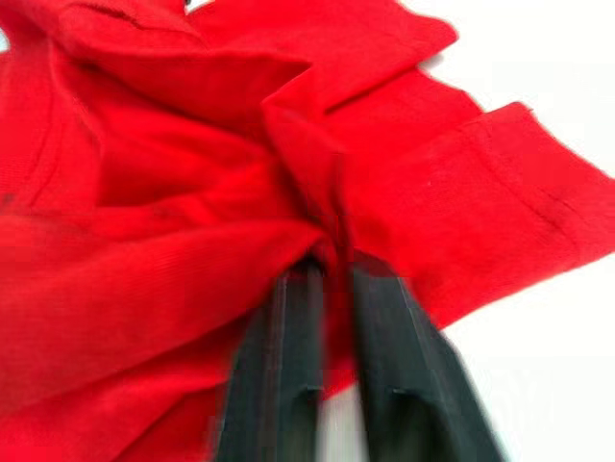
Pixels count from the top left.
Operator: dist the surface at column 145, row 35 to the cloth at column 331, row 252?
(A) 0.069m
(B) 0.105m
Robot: B
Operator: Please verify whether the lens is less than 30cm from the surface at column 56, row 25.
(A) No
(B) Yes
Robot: B
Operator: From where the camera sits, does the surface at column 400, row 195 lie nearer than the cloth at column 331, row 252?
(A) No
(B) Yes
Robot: A
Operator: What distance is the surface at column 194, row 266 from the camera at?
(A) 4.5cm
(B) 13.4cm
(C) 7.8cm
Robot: C
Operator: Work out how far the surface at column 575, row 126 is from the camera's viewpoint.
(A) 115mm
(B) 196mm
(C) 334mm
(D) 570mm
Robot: A
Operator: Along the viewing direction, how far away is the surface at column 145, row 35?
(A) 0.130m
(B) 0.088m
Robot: A
